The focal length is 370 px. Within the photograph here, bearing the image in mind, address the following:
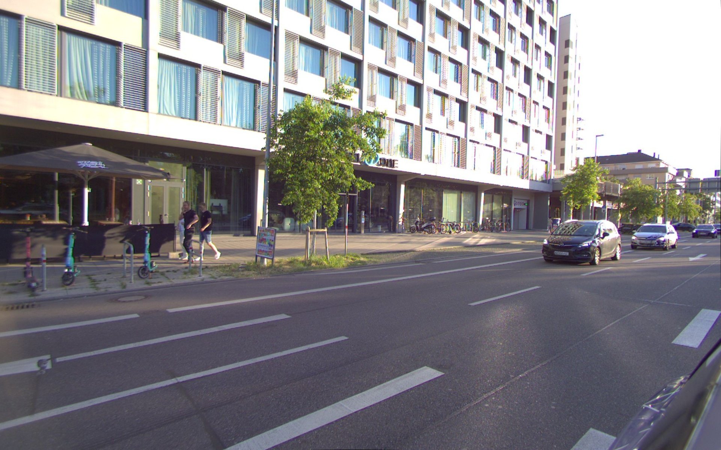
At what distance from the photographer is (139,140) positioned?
16341mm

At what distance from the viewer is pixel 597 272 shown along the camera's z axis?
11.0 metres

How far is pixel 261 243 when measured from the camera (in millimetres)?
11254

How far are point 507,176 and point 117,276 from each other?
32.5m

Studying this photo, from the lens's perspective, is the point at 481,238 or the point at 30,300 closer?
the point at 30,300

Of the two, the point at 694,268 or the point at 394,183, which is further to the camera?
the point at 394,183

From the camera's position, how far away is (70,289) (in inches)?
306

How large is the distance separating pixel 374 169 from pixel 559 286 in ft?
58.1

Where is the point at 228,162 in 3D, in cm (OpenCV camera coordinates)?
(-659, -290, 1934)

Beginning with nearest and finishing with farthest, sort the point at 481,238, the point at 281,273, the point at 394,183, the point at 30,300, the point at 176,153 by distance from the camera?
the point at 30,300, the point at 281,273, the point at 176,153, the point at 481,238, the point at 394,183

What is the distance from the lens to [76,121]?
13305mm

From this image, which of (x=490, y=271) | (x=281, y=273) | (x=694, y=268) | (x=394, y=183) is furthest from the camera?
(x=394, y=183)

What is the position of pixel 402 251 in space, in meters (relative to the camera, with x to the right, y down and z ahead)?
(2.07, 1.31, 16.38)

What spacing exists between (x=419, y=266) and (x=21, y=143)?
15.4 metres

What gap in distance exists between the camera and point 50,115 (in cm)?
1283

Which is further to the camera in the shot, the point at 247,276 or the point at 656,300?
the point at 247,276

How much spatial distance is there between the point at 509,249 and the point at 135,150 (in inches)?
730

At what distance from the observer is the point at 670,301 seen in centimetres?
706

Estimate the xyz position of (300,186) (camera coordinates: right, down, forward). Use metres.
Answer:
(-1.74, -1.04, 11.79)

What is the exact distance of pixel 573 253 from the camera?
13545mm

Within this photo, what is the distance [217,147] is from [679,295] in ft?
57.2

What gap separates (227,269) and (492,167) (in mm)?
28456

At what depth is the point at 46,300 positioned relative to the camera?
7.10m
